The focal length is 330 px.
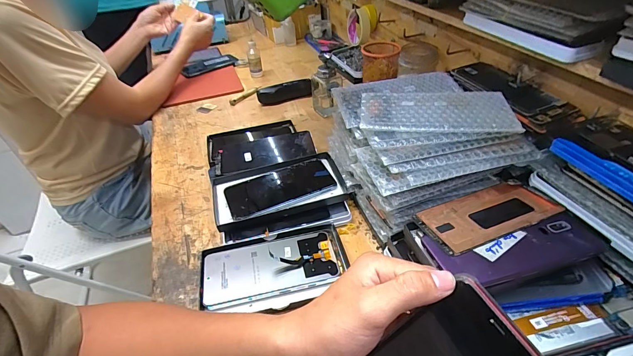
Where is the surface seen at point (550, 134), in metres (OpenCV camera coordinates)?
(0.278, -0.052, 0.389)

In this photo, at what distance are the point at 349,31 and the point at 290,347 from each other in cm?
79.3

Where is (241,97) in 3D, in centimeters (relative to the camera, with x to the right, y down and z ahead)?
(-17.5, -18.9, 76.3)

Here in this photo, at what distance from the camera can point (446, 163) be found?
1.206ft

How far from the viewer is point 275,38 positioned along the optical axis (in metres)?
1.024

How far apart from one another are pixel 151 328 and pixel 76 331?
2.88 inches

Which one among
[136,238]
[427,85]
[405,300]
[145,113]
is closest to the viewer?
[405,300]

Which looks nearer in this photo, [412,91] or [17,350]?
[17,350]

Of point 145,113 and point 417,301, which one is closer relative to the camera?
point 417,301

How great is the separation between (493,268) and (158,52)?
1.021 metres

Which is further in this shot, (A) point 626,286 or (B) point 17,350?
(A) point 626,286

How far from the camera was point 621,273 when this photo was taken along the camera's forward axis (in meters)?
0.336

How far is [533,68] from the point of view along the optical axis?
455 mm

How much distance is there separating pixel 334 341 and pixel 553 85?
438mm

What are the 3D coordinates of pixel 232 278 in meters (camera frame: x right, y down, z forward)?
(-0.101, 0.121, 0.395)

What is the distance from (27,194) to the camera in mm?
1177

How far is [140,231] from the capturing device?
81.4 centimetres

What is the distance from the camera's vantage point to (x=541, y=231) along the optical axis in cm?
33.2

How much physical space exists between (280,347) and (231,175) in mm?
326

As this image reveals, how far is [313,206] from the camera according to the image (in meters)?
0.466

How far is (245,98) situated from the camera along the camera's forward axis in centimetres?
77.0

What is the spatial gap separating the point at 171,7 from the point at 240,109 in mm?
372

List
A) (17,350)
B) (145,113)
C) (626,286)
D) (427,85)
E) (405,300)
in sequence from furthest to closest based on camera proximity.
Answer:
(145,113) > (427,85) > (626,286) > (17,350) > (405,300)
